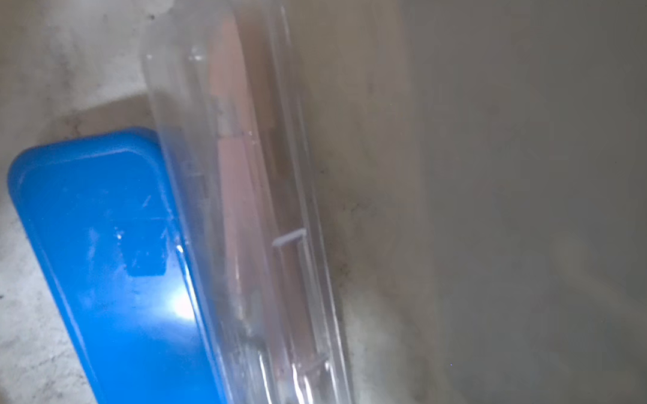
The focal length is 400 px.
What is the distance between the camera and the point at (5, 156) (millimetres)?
123
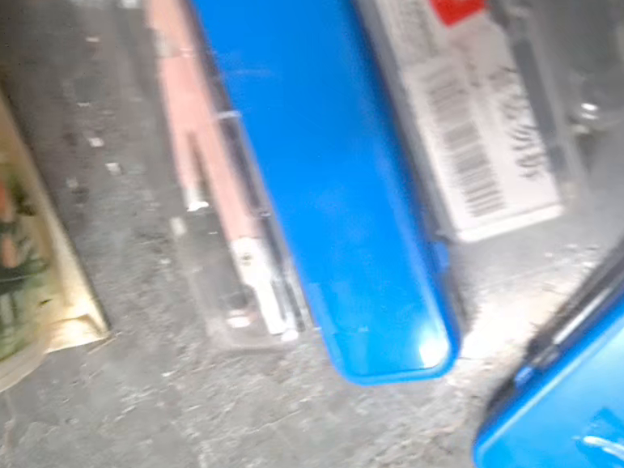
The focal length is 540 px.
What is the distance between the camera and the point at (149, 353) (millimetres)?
280
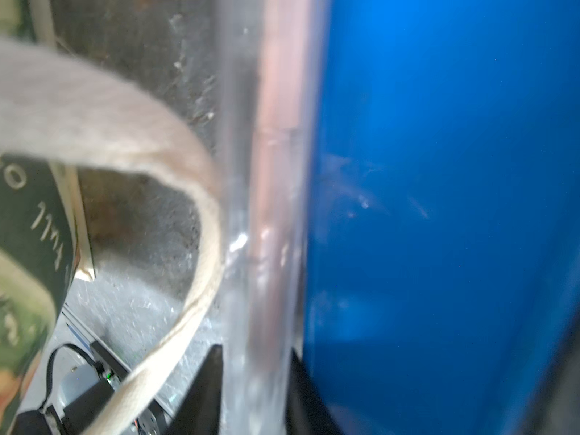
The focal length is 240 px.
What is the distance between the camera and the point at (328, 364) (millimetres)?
99
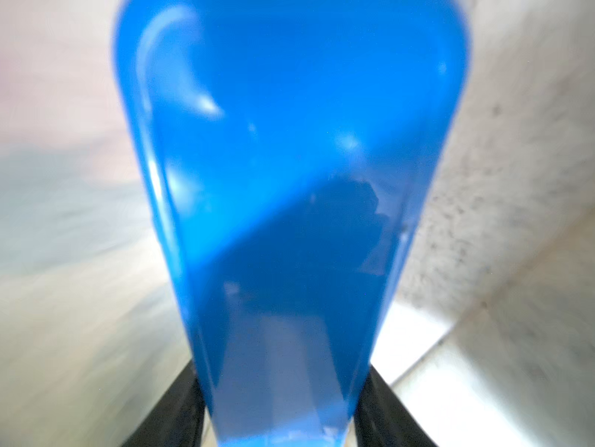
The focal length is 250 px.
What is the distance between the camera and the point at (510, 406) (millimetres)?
106
